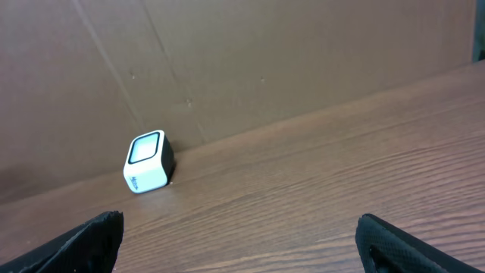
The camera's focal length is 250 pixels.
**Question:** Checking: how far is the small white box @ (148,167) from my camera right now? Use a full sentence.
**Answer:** The small white box @ (148,167) has a depth from the camera of 50.5 cm.

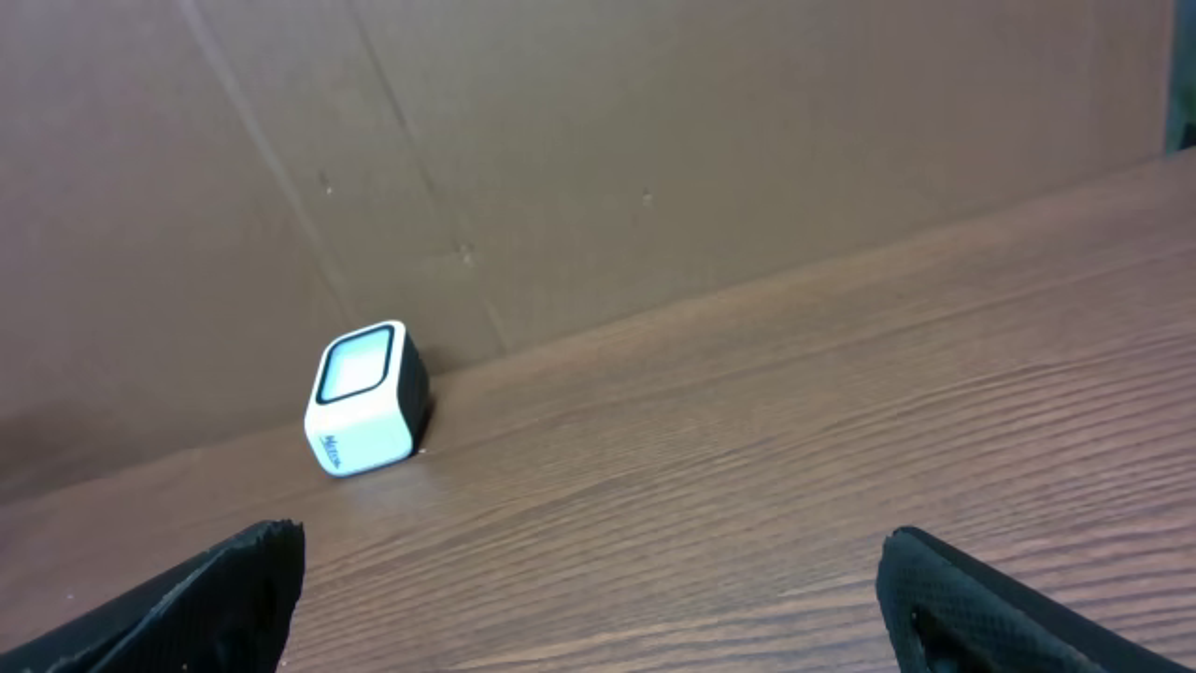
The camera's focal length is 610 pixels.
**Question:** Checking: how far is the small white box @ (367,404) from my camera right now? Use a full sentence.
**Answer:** The small white box @ (367,404) has a depth from the camera of 51.0 cm.

